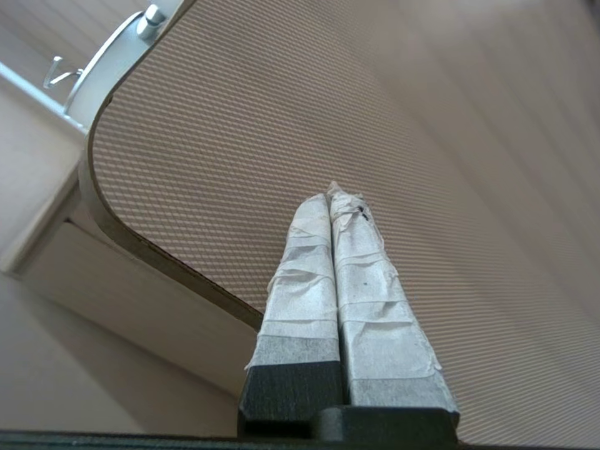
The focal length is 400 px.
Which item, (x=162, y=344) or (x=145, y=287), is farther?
(x=162, y=344)

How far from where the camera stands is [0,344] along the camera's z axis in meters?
1.037

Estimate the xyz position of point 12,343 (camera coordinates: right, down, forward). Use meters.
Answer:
(-0.766, 0.315, 1.054)

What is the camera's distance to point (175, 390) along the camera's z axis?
1.296 m

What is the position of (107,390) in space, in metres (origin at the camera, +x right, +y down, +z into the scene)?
(-0.561, 0.481, 1.158)

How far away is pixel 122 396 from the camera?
1.179 m

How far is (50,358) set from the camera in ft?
3.607

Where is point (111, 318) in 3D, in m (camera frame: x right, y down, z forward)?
(-0.541, 0.268, 1.146)

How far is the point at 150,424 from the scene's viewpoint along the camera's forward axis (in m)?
1.209

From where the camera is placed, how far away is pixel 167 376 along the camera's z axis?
1.292 m

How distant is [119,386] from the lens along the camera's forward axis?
1.182 metres

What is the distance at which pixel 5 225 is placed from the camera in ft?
3.850

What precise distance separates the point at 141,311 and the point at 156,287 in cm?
17.9

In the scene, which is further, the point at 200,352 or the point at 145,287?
the point at 200,352

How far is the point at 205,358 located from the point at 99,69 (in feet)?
2.753

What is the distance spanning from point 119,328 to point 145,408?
0.863 feet

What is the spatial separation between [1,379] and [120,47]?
0.875 m

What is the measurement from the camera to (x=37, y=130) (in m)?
1.335

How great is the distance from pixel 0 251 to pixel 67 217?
1.677 ft

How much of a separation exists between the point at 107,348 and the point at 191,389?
0.308 m
